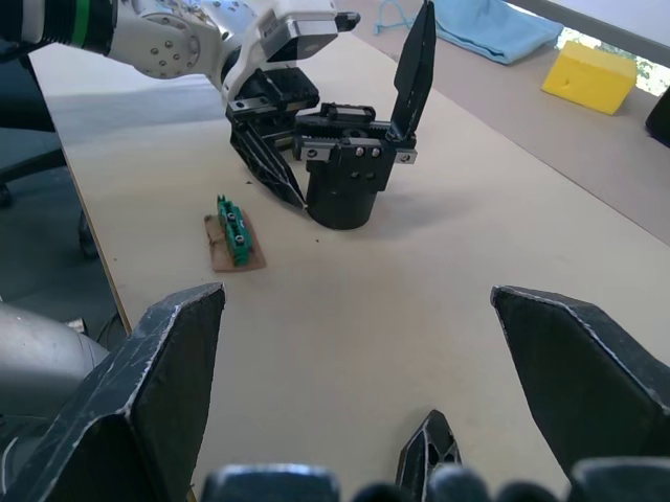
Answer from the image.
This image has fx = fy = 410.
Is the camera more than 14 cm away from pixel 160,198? Yes
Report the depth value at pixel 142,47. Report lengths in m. Relative to the camera, pixel 142,47 sits at a depth of 0.29 m.
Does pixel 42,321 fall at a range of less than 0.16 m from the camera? No
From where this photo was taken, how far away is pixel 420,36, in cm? Looking through the camera, pixel 420,36 is about 21 cm away.
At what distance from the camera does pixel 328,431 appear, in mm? Pixel 328,431 is at a depth of 177 mm.
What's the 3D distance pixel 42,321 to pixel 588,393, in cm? The estimated distance from pixel 588,393 to pixel 42,321 is 43 cm.
